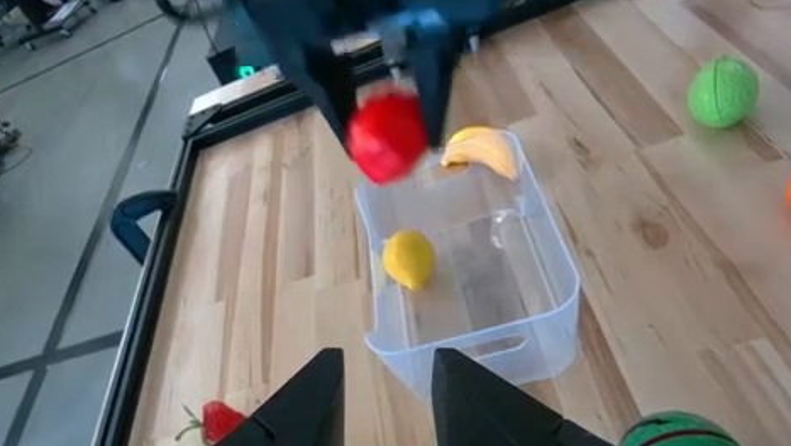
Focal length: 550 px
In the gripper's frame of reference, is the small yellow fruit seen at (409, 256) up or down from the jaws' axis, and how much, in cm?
8.6 cm down
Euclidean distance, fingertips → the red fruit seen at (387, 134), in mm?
257 mm
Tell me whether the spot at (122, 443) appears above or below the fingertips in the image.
below
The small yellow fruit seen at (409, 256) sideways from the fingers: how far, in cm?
4.1 cm right
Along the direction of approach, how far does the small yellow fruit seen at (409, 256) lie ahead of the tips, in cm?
35.6 cm
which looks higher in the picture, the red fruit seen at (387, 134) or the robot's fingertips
the red fruit seen at (387, 134)
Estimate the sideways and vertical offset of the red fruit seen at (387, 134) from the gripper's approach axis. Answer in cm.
1.3 cm right / 2.5 cm up
